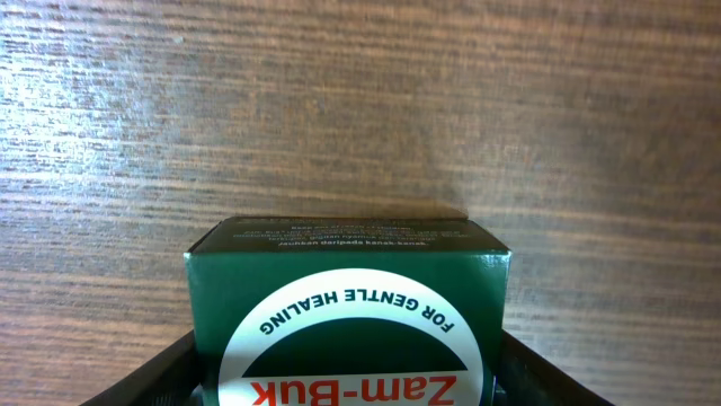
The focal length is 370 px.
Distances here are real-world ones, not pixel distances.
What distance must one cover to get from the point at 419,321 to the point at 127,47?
88 millimetres

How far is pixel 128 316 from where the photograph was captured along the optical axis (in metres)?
0.10

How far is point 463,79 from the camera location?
8.7 cm

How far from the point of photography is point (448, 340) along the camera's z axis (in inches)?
2.96

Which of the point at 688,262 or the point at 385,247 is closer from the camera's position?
the point at 385,247

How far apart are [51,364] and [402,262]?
0.10 m

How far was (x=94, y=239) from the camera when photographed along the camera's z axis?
9.3cm

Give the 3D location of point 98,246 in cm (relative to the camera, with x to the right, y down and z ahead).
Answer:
(-6.6, 1.1, 9.3)

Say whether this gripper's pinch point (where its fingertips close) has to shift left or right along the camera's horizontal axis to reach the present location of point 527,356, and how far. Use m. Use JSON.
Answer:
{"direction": "right", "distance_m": 0.033}

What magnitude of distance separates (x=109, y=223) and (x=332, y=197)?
5.7 cm

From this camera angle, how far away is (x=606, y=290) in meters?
0.10

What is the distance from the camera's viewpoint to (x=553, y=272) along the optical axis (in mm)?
100

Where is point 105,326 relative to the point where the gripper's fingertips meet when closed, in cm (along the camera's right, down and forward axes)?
(-6.8, -0.1, 0.3)

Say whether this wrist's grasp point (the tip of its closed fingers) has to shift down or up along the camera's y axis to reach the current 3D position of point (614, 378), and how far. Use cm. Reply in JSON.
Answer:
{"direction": "down", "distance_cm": 1.8}

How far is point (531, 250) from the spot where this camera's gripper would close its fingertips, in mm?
52

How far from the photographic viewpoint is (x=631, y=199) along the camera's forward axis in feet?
0.31

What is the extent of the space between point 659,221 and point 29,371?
6.96 inches

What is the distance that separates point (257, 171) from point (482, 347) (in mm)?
65

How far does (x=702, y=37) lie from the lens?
0.09 metres

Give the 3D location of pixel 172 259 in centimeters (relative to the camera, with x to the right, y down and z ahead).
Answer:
(-4.8, 1.5, 9.4)

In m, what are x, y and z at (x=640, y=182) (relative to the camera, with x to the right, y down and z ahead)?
(0.074, -0.005, 0.094)

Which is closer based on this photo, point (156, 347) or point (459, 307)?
point (459, 307)

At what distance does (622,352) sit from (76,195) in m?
0.16

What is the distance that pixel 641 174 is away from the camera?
9.4 centimetres

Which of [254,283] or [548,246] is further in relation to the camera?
[548,246]
